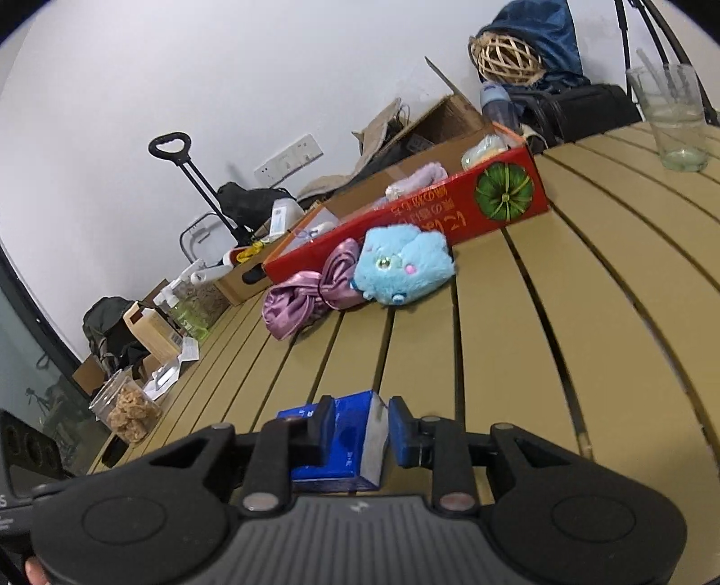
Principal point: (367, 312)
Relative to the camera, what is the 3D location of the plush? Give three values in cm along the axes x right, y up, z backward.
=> (3.6, 5.2, -27.6)
